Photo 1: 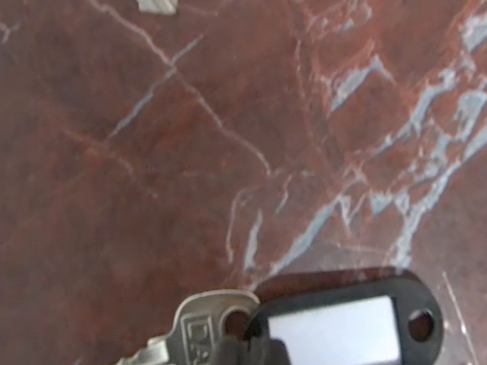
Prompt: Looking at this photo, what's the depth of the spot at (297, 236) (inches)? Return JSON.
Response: {"value_in": 4.4}

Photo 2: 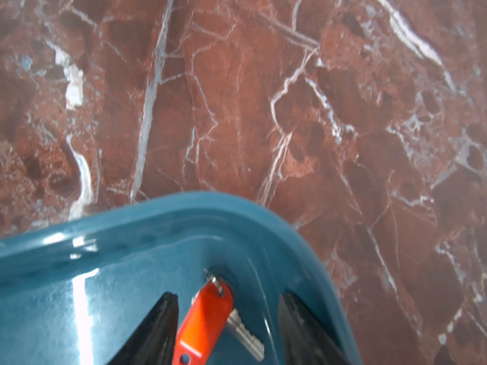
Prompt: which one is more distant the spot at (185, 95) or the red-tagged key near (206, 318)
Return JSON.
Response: {"value": "spot at (185, 95)"}

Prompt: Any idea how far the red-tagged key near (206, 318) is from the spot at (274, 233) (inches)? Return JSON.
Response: {"value_in": 3.0}

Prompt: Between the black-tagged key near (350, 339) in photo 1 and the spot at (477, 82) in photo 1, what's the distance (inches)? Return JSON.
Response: {"value_in": 2.5}

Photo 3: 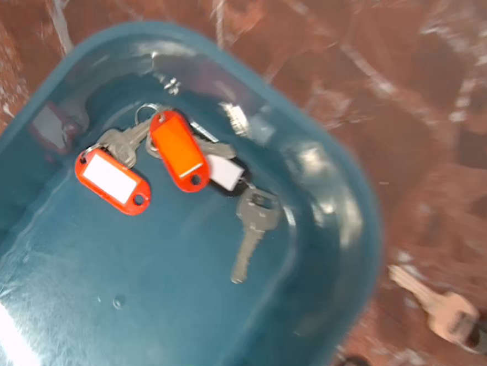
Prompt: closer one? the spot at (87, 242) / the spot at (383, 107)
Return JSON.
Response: {"value": "spot at (87, 242)"}

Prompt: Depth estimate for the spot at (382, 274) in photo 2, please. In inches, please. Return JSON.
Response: {"value_in": 5.9}

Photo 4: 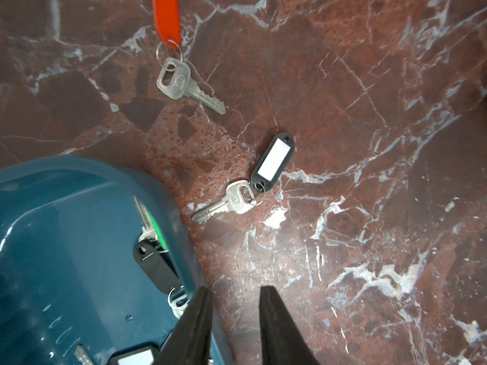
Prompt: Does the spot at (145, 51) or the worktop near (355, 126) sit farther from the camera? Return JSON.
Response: {"value": "worktop near (355, 126)"}

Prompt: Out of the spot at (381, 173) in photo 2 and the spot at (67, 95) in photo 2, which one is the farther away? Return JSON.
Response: {"value": "spot at (381, 173) in photo 2"}

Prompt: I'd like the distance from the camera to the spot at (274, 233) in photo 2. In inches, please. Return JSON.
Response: {"value_in": 2.9}

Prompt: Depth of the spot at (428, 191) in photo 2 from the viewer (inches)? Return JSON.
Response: {"value_in": 6.7}

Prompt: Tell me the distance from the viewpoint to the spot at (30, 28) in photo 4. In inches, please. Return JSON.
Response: {"value_in": 5.3}

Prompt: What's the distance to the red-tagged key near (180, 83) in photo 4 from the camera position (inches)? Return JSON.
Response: {"value_in": 5.8}

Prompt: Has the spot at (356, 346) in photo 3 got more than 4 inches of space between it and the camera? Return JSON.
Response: {"value": true}

